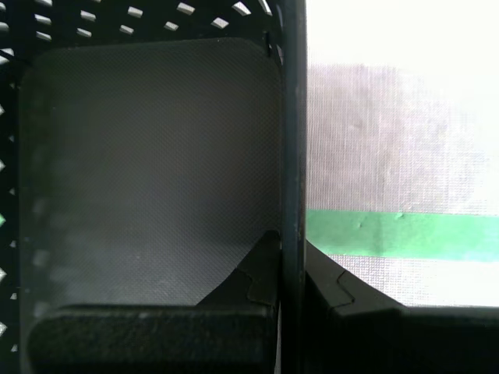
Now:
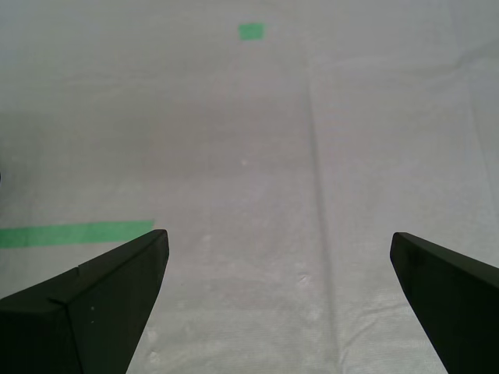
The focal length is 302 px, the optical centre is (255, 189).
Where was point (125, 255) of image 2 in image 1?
on the gripper
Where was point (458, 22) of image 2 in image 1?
out of view
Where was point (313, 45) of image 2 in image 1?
out of view
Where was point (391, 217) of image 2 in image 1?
out of view
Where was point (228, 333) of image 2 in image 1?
out of view
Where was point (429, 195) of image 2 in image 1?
out of view
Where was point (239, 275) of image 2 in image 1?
out of view
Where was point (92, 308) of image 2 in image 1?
on the gripper
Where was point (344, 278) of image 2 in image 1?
out of view
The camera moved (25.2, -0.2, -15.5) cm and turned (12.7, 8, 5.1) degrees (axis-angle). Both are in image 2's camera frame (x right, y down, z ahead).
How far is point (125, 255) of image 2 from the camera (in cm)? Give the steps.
Match in image 1: it moves with the camera, so can't triangulate
Depth by eye ≈ 8.1 cm
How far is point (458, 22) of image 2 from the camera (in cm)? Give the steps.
Match in image 1: out of view, so can't triangulate
Depth by eye ≈ 33.6 cm
